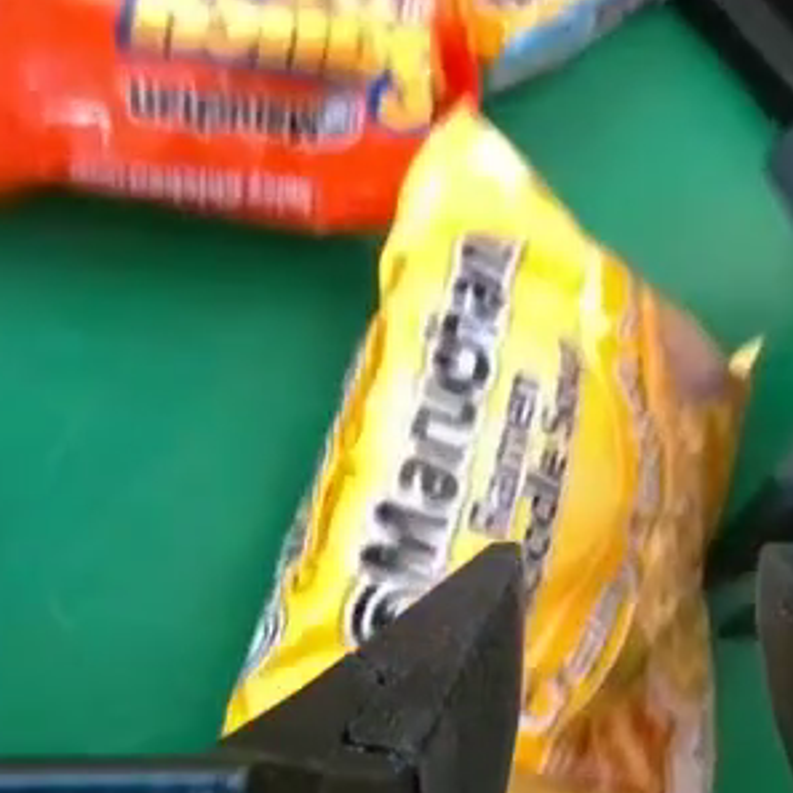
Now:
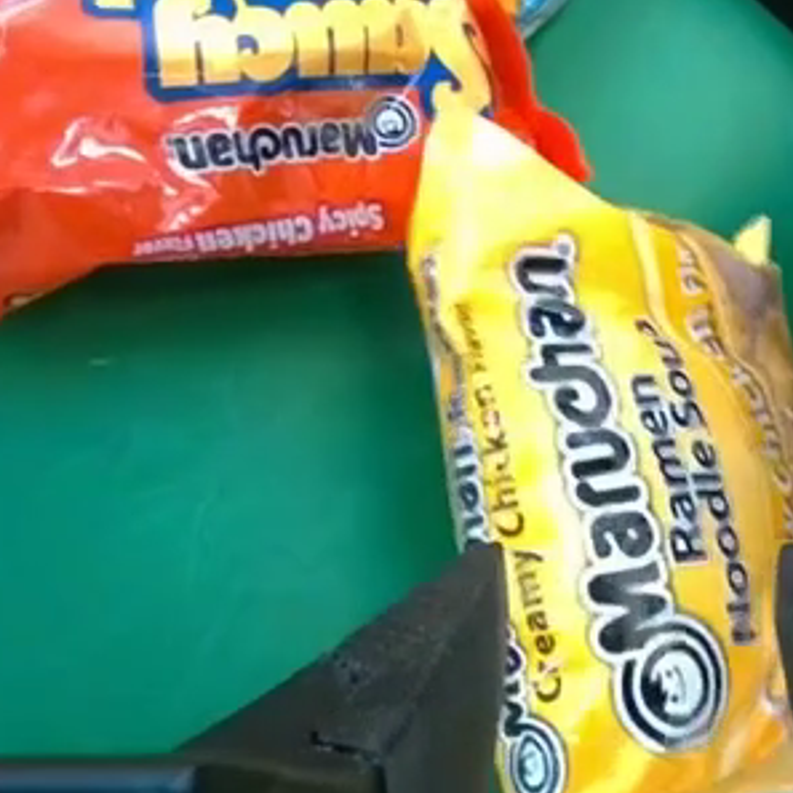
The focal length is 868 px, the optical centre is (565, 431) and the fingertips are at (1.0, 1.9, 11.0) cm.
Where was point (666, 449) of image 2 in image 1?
[514, 442]
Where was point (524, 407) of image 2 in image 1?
[405, 352]
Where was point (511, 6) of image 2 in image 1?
[483, 48]
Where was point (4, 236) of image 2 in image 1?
out of view
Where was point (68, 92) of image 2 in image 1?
[47, 28]
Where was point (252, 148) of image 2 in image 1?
[199, 111]
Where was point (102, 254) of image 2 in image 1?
[44, 173]
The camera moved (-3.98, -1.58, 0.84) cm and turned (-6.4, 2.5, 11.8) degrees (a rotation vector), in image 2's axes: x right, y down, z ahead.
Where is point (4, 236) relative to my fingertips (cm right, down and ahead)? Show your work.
In image 1: out of view, so can't triangulate
Estimated depth: about 14.4 cm
Right of the camera = (x - centre x) * depth / focal length = (4 - 565) * 14.4 / 868 = -9.3 cm
Down from the camera = (y - centre y) * depth / focal length = (236 - 431) * 14.4 / 868 = -3.2 cm
From the fingertips = (right, down, depth) - fingertips = (-9.3, -3.2, 14.4) - (1.0, 1.9, 11.0) = (-10.3, -5.1, 3.4) cm
Would closing now pinch that exact spot? no
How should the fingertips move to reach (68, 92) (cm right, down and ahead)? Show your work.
In image 1: (47, 28)
Lens distortion: small
Corrected for the turn = (47, 28) rotated by (6.4, -2.5, -11.8) degrees = (-125, 21)
Shift in x = -125 - 68 = -193 px
Pixels from centre = -125 - 565 = -690 px
Depth = (focal length * move right - pixels from centre * move ahead) / shift = (868 * (-3.98) - (-690) * 0.84) / (-193) = (-3454.64 - (-579.6)) / (-193) = -2875.04 / (-193) = 14.9 cm
Right of the camera = (x - centre x) * depth / focal length = (68 - 565) * 14.9 / 868 = -8.5 cm
Down from the camera = (y - centre y) * depth / focal length = (92 - 431) * 14.9 / 868 = -5.8 cm
From the fingertips = (right, down, depth) - fingertips = (-8.5, -5.8, 14.9) - (1.0, 1.9, 11.0) = (-9.5, -7.7, 3.9) cm
Would closing now pinch that exact spot? no
